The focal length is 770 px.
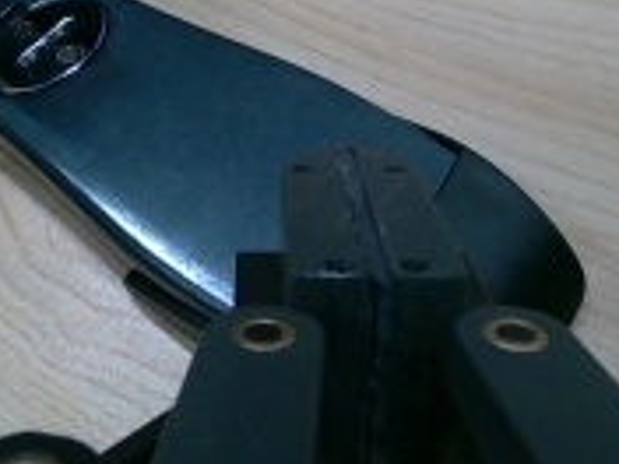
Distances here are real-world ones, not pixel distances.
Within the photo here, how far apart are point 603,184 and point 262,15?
81mm

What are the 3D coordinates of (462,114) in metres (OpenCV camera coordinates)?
(0.029, -0.023, 0.147)

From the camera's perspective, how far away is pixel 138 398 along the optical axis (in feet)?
0.41

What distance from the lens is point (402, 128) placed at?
11.3 centimetres

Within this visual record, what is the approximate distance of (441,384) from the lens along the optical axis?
0.08 m

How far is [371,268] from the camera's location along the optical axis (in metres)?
0.08

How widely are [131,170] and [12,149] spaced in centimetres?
2.8

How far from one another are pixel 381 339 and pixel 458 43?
3.80 inches

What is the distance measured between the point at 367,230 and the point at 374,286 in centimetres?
1.0

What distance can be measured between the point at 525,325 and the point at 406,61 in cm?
9.4

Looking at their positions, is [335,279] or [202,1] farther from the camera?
[202,1]

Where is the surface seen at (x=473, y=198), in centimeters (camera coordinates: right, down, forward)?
(2.1, -0.4, 9.9)

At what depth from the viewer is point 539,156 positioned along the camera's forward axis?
0.457 feet

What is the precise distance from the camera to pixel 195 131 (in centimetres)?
13.3

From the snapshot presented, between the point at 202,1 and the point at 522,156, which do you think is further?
the point at 202,1

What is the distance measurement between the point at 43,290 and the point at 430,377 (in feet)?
0.28

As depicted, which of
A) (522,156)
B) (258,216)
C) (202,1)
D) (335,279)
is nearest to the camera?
(335,279)

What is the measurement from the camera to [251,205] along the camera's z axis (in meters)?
0.12

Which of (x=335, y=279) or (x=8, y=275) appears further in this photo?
(x=8, y=275)

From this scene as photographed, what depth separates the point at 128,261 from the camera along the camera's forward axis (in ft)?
0.41

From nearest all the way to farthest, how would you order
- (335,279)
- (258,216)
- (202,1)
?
(335,279) → (258,216) → (202,1)

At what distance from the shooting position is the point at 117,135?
0.444 ft

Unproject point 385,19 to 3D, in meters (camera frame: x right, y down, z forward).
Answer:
(0.016, -0.046, 0.163)
